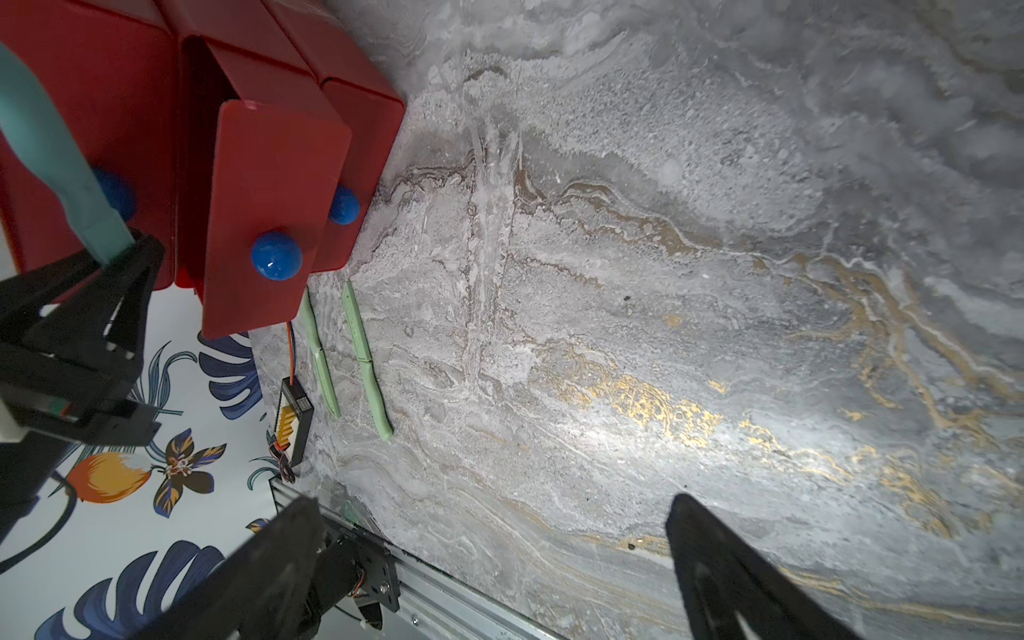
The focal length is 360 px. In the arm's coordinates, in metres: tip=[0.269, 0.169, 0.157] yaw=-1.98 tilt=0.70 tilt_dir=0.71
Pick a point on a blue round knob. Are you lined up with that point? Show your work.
Blue round knob: at (275, 249)
Where the gripper would land if lowered straight down: (652, 367)
Offset right in the image ≈ -0.207 m
Offset up in the image ≈ 0.063 m
Image right, in the arm's axes = (cos(yaw), sin(yaw)) = (cos(-1.98), sin(-1.98)) = (-0.398, -0.917)
Image up, in the arm's axes = (-sin(yaw), cos(yaw)) = (0.917, -0.398)
Move = offset right × image right + offset up × image up = -0.207 × (-0.398, -0.917) + 0.063 × (0.917, -0.398) = (0.140, 0.165) m
New position = tip + move = (0.269, 0.169) + (0.140, 0.165) = (0.409, 0.334) m
Distance to move = √(0.140² + 0.165²) = 0.216 m
Lined up (within 0.02 m)? 0.216 ≥ 0.02, so no
